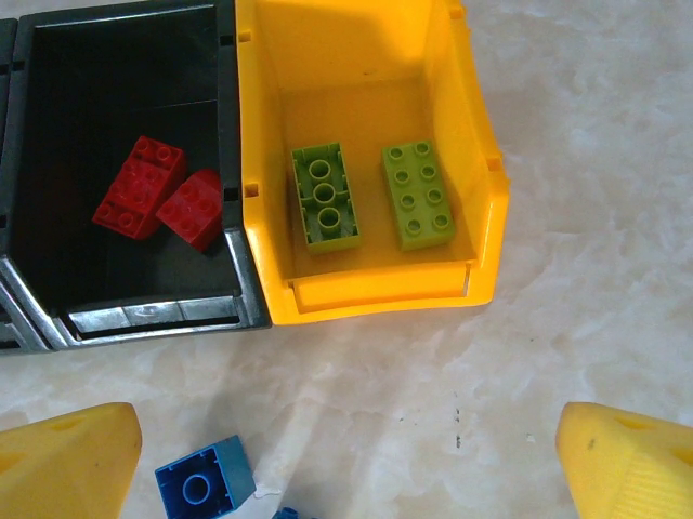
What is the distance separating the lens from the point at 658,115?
11.30 inches

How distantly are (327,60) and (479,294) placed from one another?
0.176 m

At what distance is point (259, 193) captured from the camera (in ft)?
0.644

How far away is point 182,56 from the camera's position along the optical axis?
10.25 inches

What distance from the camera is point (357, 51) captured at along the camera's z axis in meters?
0.270

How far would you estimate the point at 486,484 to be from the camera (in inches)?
9.15

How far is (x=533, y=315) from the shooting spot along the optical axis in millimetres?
256

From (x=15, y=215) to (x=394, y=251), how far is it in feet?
0.656

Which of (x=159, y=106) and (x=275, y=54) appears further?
(x=159, y=106)

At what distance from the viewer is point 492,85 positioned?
0.299 meters

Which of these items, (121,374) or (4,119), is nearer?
(4,119)

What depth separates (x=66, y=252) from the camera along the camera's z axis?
0.235 meters

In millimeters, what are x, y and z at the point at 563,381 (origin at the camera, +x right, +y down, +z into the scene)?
(126, 68, 245)

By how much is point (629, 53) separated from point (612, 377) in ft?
0.752

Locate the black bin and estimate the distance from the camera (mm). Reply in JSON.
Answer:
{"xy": [162, 316], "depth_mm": 227}

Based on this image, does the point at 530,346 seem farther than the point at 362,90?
No

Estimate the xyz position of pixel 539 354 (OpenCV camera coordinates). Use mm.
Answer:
(114, 53, 250)

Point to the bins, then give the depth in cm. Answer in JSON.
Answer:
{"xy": [368, 301], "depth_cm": 22.7}

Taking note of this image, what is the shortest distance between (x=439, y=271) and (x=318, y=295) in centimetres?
6.4
